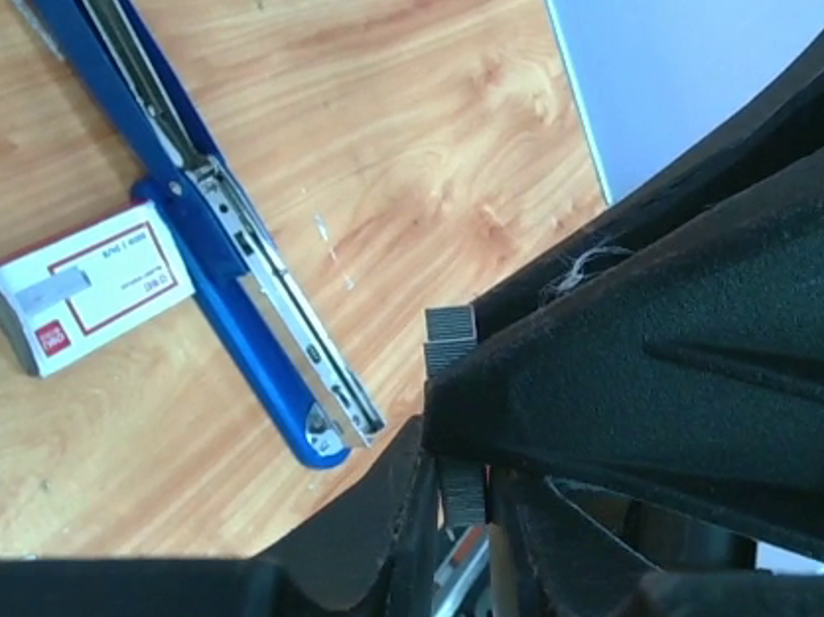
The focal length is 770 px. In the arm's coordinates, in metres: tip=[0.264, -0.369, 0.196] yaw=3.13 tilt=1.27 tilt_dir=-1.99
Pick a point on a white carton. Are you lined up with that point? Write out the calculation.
White carton: at (69, 294)
Spot straight below the gripper: (461, 441)
Gap right in the image ≈ -0.003 m
Gap up in the image ≈ 0.055 m
Image right, in the arm's axes = (cos(yaw), sin(yaw)) = (cos(3.13), sin(3.13)) = (-1.000, 0.012)
Image up, in the arm's axes = (-sin(yaw), cos(yaw)) = (-0.012, -1.000)
Move = gap right × image right + gap up × image up = -0.003 × (-1.000, 0.012) + 0.055 × (-0.012, -1.000) = (0.002, -0.055) m
Goal = tip + move = (0.264, -0.369) + (0.002, -0.055) = (0.266, -0.424) m
Distance to move = √(0.002² + (-0.055)²) = 0.055 m
Lined up (within 0.02 m)? 0.055 ≥ 0.02, so no
